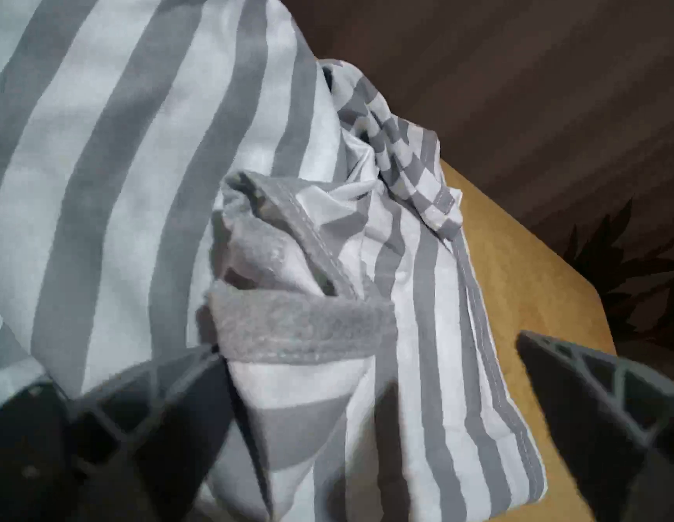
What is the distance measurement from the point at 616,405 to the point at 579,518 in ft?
0.87

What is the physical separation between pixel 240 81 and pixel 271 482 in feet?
0.44

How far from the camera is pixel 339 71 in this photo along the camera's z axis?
7.70 inches

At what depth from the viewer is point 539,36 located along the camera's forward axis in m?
0.65

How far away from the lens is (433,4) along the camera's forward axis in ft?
2.14

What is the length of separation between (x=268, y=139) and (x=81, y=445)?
0.381 ft

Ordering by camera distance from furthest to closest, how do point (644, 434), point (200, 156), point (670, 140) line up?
1. point (670, 140)
2. point (200, 156)
3. point (644, 434)

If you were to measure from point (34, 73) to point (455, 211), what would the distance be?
0.753ft

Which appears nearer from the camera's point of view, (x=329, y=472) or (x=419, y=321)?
(x=329, y=472)

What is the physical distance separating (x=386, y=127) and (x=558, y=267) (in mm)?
295

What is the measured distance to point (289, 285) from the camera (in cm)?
11.0

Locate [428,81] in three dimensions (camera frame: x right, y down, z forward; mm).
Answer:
(195, -396, 784)

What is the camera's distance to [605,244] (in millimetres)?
871

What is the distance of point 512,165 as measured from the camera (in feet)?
2.98

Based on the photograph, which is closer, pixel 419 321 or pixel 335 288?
pixel 335 288

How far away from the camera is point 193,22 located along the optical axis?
12.7cm

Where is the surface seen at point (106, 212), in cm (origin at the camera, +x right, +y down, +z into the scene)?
(-6.8, -1.4, 11.1)

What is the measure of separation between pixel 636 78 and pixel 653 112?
108mm

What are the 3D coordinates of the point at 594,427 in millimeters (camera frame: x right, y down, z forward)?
(53, 36, 70)

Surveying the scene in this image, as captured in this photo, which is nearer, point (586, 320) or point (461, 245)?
point (461, 245)

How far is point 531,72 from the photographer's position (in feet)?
2.33

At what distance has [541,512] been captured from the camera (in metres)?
0.22

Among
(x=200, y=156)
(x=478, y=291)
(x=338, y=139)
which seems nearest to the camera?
(x=200, y=156)
